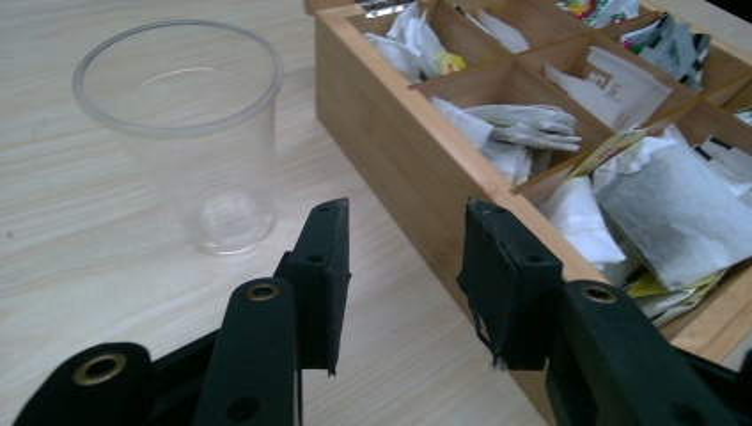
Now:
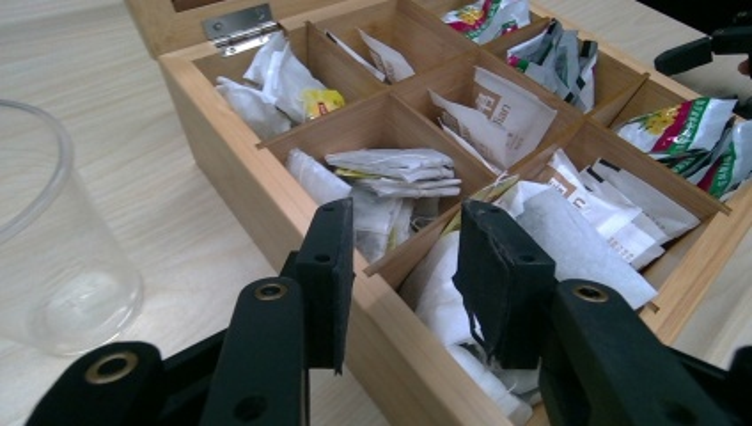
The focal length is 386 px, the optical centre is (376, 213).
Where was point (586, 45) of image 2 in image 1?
[697, 38]
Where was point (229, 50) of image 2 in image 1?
[372, 13]
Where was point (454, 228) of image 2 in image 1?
[578, 174]
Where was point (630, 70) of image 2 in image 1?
[742, 63]
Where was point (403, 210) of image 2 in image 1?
[526, 158]
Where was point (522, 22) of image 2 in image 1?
[631, 14]
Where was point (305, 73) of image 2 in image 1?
[435, 39]
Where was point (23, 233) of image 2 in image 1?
[255, 118]
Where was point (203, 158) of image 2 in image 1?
[331, 108]
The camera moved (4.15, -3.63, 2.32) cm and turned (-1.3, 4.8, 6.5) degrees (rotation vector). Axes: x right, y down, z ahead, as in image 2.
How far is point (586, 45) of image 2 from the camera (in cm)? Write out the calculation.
Same point in image 1: (697, 38)
Lens distortion: small
With the camera's turn undone = (697, 38) rotated by (1.3, -4.8, -6.5) degrees = (628, 6)
Parallax in x = 628 - 586 = 42 px
Pixels from centre = 628 - 376 = 252 px
Depth = (focal length * move right - pixels from centre * move ahead) / parallax = (386 * 4.15 - 252 * 2.32) / 42 = (1601.9 - 584.64) / 42 = 1017.26 / 42 = 24.2 cm
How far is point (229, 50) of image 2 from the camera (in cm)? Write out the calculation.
Same point in image 1: (372, 13)
Lens distortion: small
With the camera's turn undone = (372, 13) rotated by (1.3, -4.8, -6.5) degrees = (316, 4)
Parallax in x = 316 - 229 = 87 px
Pixels from centre = 316 - 376 = -60 px
Depth = (focal length * move right - pixels from centre * move ahead) / parallax = (386 * 4.15 - (-60) * 2.32) / 87 = (1601.9 - (-139.2)) / 87 = 1741.1 / 87 = 20.0 cm
